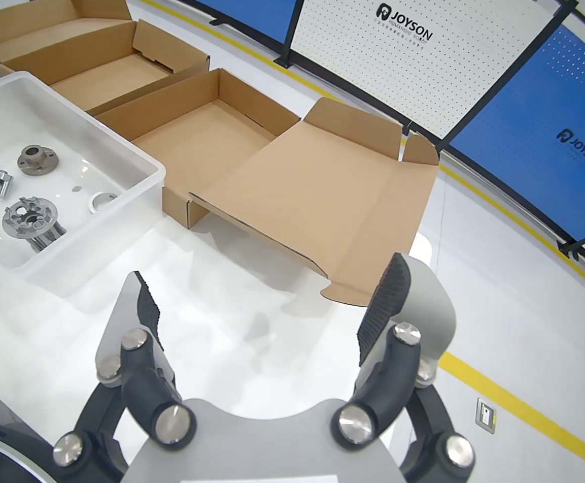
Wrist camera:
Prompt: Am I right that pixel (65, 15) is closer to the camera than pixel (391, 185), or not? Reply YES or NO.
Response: NO

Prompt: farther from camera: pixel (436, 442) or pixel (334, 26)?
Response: Pixel (334, 26)

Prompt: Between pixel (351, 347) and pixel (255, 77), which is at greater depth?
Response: Pixel (255, 77)

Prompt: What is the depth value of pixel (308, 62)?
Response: 185.7 cm

